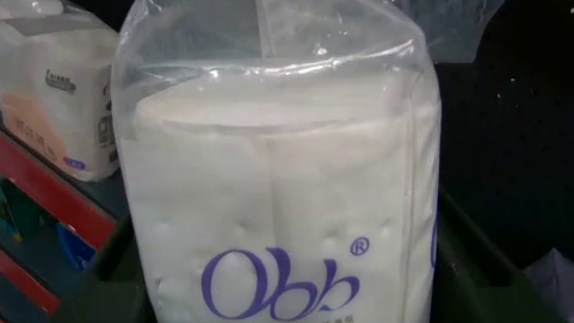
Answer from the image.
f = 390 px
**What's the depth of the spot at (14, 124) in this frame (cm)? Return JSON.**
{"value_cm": 41.8}

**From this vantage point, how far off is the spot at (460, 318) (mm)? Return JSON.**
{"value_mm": 80}

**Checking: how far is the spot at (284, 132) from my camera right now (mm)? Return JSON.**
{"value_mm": 64}

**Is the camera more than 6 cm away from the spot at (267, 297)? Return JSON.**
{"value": true}

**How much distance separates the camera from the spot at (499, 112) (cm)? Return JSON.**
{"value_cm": 46.4}

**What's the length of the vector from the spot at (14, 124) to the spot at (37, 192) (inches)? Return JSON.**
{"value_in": 3.2}

